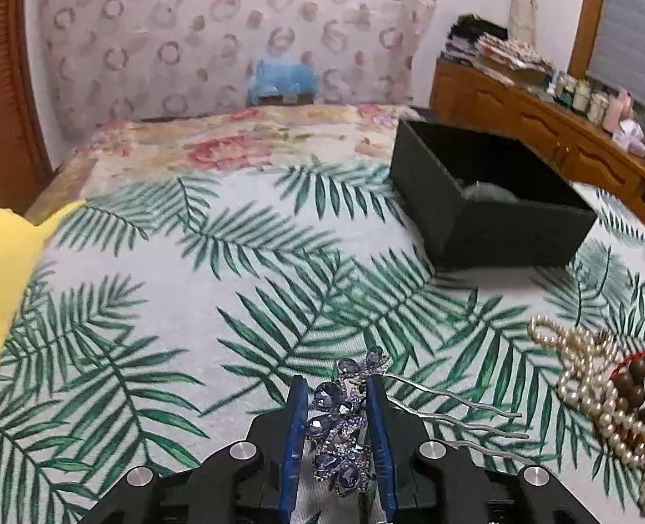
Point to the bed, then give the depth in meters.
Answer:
(161, 278), 0.196 meters

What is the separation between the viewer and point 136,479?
60 millimetres

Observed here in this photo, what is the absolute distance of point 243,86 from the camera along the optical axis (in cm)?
178.5

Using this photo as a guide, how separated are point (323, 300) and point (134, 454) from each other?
0.421 feet

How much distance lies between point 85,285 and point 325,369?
0.167 m

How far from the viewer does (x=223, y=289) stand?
193 millimetres

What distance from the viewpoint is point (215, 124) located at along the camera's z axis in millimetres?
1175

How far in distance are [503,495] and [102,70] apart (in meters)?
2.225

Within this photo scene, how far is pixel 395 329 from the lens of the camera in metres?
0.178

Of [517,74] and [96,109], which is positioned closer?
[517,74]

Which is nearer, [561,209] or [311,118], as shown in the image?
[561,209]

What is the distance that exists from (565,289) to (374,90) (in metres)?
2.058

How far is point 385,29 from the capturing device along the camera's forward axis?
5.542 ft

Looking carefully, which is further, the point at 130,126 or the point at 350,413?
the point at 130,126

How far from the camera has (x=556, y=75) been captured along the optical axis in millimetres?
1368

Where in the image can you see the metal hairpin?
(344,423)

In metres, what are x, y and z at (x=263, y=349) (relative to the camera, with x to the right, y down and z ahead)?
(-0.030, 0.043, 0.165)

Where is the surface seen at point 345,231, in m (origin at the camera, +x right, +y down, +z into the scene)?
(0.016, -0.021, 0.238)

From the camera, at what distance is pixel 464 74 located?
66.80 inches

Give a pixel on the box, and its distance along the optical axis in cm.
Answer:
(489, 211), 18.3 cm
